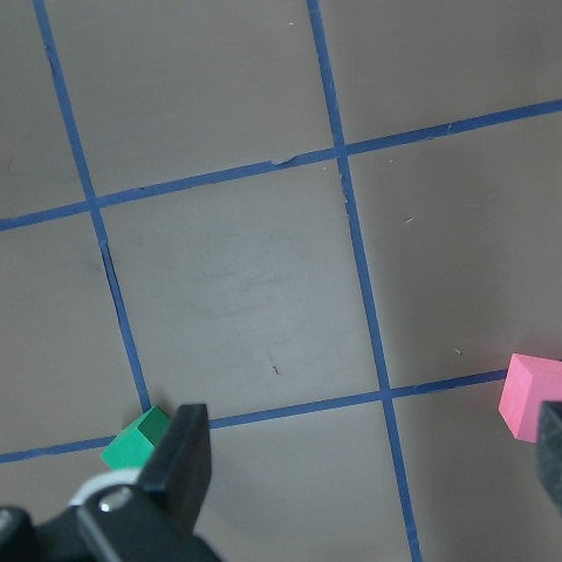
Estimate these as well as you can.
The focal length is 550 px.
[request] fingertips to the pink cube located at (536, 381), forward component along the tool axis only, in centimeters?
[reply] 28.8
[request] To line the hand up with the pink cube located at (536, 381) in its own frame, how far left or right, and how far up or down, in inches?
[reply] 6.0 to the right, then 4.2 down
